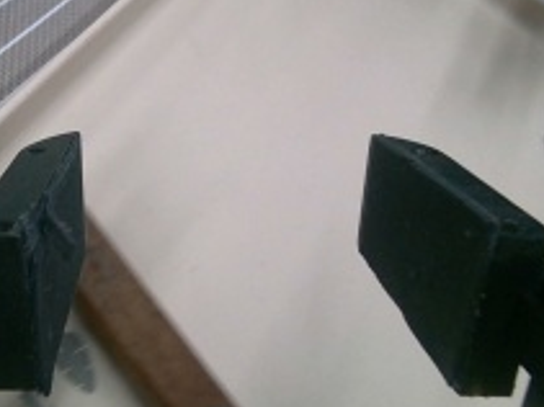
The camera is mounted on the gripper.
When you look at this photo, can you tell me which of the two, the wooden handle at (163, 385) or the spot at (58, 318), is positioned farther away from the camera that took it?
The wooden handle at (163, 385)
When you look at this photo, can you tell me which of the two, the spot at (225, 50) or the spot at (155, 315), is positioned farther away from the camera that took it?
The spot at (225, 50)
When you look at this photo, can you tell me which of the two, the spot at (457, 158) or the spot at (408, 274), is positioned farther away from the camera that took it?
The spot at (457, 158)
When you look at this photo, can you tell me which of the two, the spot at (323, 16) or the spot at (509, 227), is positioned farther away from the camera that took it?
The spot at (323, 16)
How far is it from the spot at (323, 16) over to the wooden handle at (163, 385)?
~16.1 centimetres
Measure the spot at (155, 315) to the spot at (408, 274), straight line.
~5.9 centimetres
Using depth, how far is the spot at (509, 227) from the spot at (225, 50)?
~13.6 centimetres
